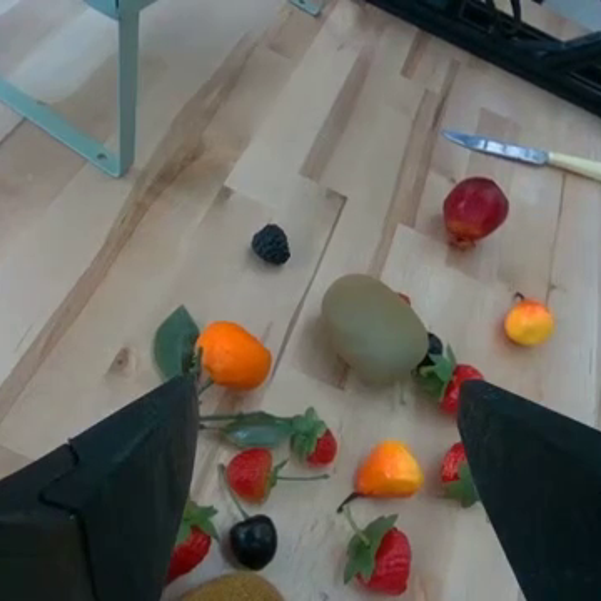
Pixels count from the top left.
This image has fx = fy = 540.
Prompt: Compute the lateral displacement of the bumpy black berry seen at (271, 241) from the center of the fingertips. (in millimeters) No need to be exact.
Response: 18 to the left

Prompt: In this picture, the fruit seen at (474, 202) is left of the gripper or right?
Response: right

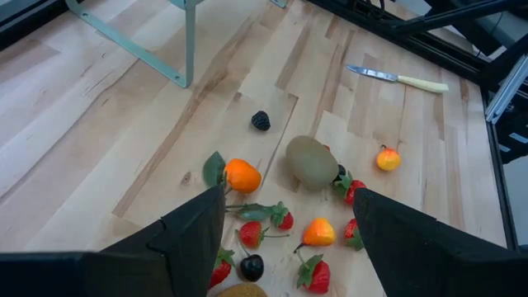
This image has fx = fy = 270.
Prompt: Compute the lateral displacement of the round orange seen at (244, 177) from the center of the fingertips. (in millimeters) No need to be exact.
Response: 34 to the left

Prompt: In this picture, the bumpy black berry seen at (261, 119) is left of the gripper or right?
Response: left

